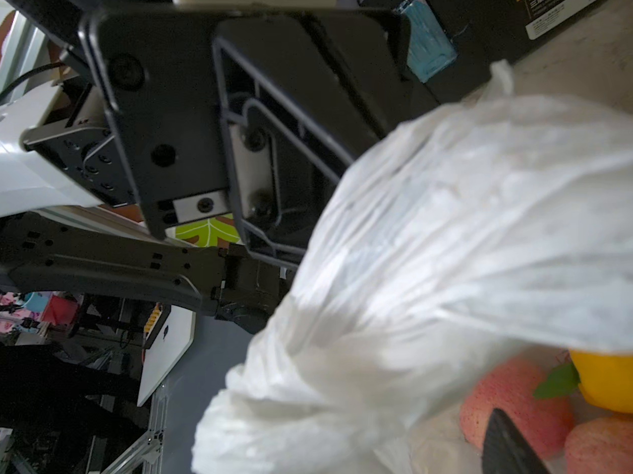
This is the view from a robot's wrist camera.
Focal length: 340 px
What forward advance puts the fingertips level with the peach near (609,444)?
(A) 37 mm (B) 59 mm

B

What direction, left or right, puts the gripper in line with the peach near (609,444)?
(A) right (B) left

A

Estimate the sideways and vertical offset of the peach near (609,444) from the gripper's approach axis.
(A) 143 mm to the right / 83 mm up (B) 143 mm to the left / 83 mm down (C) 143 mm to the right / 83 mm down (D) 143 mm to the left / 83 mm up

C

